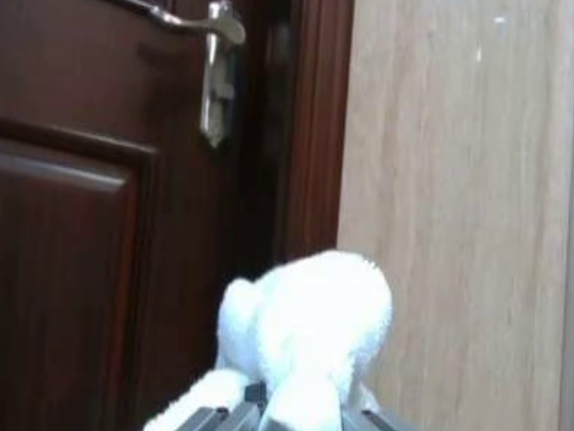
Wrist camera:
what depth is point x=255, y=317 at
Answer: 21.3 cm or so.
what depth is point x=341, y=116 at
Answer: 56.4 cm or so.
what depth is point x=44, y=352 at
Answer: 50.9 cm or so.
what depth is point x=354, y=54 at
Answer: 59.9 cm or so.
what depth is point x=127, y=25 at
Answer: 56.7 cm or so.
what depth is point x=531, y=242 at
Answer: 74.6 cm or so.
